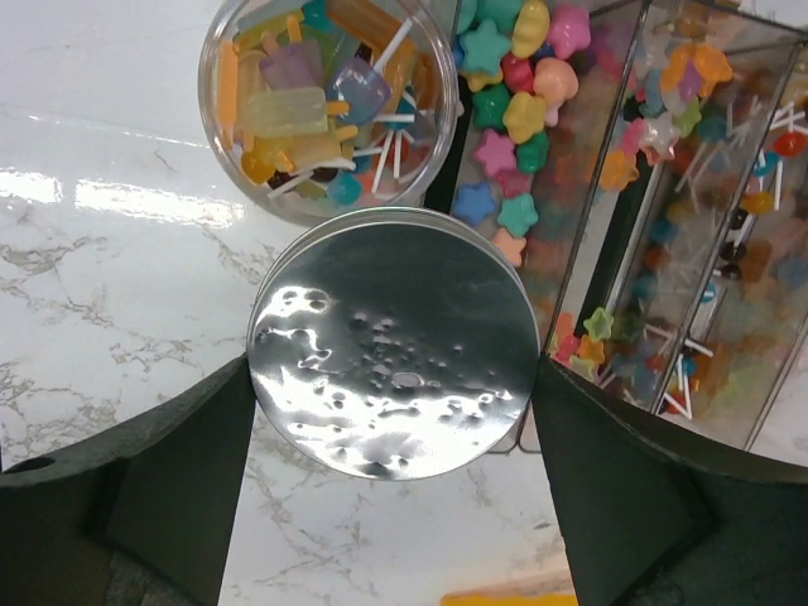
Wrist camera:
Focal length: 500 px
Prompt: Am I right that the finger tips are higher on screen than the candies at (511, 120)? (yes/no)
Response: No

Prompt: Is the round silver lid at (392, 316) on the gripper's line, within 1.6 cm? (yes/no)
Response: No

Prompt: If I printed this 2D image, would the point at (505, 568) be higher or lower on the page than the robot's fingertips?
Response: Lower

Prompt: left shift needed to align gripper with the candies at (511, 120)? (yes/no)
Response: No

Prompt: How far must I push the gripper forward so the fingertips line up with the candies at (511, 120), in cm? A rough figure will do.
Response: 14 cm

